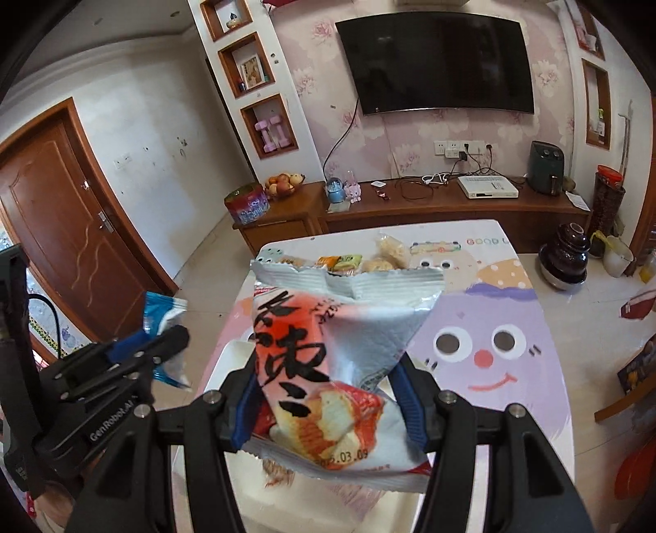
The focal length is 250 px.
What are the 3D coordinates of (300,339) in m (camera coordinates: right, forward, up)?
(-0.010, 0.086, -0.020)

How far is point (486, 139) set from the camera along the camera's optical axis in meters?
1.133

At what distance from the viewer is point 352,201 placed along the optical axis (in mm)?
1416

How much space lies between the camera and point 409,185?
4.594ft

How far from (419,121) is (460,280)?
123.9cm

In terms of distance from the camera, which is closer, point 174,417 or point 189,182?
point 174,417

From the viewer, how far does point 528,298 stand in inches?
14.20

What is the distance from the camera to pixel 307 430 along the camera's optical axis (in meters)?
0.074

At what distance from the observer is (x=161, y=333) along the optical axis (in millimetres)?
148

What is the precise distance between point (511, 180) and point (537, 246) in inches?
17.79

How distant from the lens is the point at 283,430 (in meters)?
0.075

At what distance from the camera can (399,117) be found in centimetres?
120.8

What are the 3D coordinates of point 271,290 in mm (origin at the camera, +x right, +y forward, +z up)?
(-24, 104, -4)

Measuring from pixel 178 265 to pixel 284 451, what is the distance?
2468 mm

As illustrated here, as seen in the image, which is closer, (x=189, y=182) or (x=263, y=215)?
(x=263, y=215)

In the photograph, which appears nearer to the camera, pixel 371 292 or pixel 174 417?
pixel 174 417

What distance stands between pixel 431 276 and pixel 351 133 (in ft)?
5.105

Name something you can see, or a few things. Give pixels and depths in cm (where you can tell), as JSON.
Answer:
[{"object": "blue packet", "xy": [162, 312], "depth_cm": 15.3}, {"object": "dark pot", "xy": [568, 256]}]
